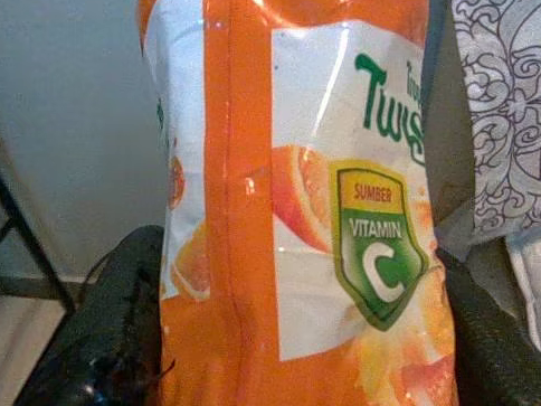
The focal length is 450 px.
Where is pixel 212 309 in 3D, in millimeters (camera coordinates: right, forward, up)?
(-8, 62, -14)

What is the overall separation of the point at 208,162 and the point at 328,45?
0.078ft

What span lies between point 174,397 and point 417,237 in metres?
0.042

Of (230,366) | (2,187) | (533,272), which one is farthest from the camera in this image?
(2,187)

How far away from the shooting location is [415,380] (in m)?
0.063

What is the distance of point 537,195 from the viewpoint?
40.3 centimetres

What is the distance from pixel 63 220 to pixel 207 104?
945 millimetres

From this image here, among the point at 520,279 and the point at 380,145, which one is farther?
the point at 520,279

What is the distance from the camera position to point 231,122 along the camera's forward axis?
0.063 metres

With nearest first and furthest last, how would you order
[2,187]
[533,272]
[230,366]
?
[230,366], [533,272], [2,187]

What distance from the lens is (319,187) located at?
6.3cm

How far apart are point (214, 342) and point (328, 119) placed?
0.113ft

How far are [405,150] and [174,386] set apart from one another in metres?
0.049

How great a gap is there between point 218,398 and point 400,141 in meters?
0.046

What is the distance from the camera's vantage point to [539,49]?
1.192ft

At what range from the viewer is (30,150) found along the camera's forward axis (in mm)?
813

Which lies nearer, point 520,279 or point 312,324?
point 312,324

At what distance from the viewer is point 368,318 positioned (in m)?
0.063

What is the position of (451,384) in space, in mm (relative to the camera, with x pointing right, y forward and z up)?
(25, 66, -26)

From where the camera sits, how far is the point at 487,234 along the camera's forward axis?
44.8cm

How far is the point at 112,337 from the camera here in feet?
0.195

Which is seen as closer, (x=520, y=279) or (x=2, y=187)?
(x=520, y=279)

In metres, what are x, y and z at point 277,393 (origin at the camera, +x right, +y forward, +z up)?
(0.001, 0.058, -0.024)
